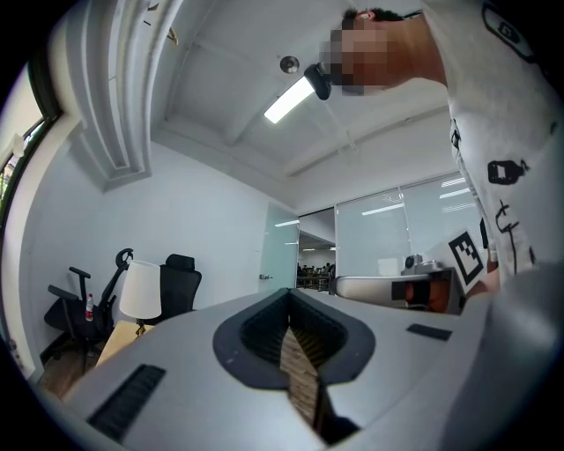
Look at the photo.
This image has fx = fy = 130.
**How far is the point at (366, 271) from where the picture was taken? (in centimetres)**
The depth is 166.8 centimetres.

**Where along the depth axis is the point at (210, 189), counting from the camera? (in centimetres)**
175.2 centimetres or so.

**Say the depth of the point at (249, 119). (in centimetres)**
It's about 170.2 centimetres away.

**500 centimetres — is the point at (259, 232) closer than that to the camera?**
Yep

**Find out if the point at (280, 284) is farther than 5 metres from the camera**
Nope

